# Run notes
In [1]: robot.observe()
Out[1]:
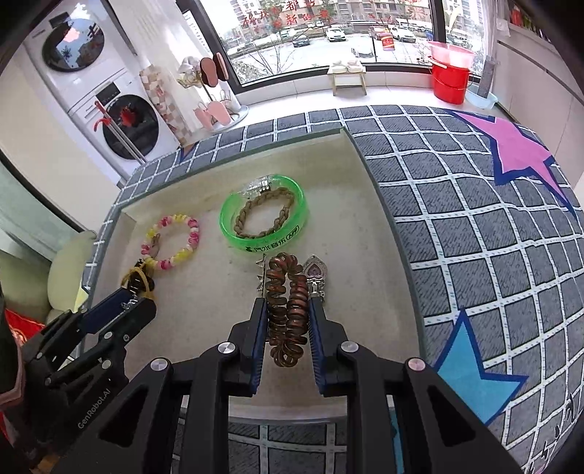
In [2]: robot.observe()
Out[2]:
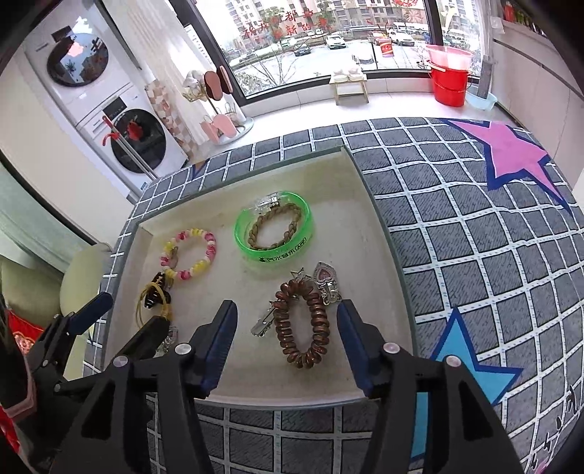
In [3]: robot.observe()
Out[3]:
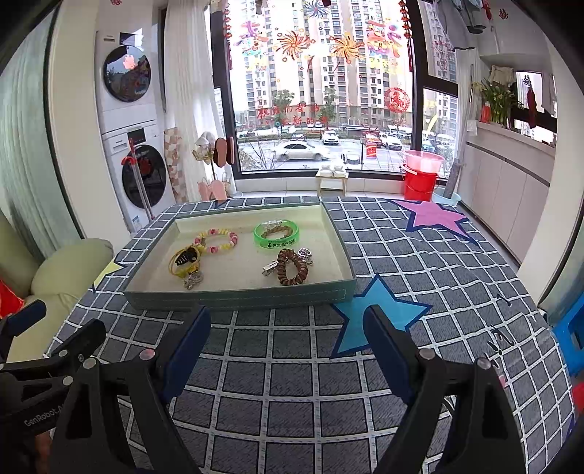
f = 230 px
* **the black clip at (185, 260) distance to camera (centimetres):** 31.8
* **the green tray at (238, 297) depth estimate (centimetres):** 23.3
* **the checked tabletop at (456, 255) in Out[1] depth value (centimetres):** 12.9
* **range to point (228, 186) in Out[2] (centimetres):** 23.4
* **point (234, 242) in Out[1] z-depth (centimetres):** 17.4
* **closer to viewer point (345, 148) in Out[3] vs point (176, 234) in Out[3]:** point (176, 234) in Out[3]
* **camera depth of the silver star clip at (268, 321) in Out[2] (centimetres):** 16.5
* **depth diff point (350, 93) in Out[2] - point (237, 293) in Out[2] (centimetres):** 114.0
